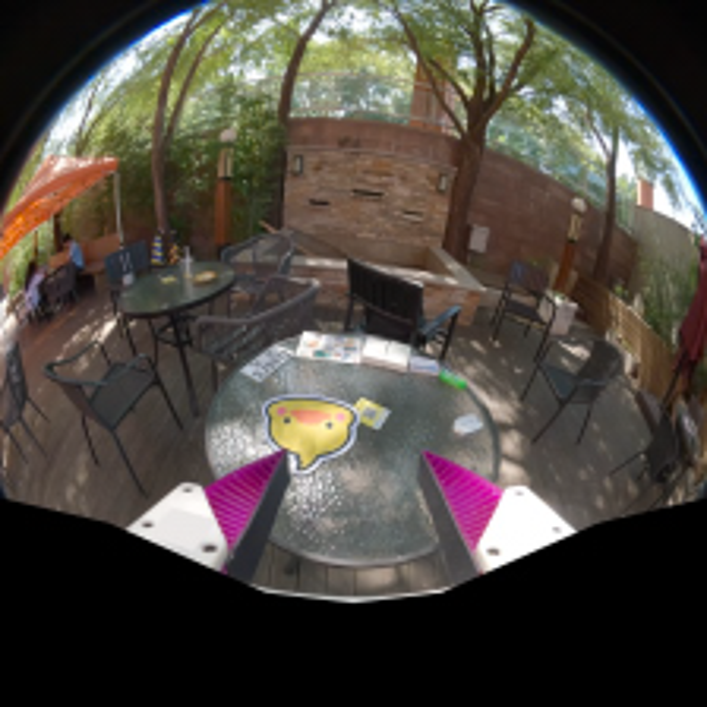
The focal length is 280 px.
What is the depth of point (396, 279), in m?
1.273
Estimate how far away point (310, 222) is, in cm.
403.8
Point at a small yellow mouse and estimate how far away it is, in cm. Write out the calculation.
Pixel: (310, 424)
Endpoints: (269, 433), (355, 433)
Span in the image = 355 - 269 = 86 px
Actual span ≈ 20.6 cm
Depth = focal length * actual span / span in the image = 280 * 20.6 / 86 = 67.1 cm
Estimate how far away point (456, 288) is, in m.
2.630
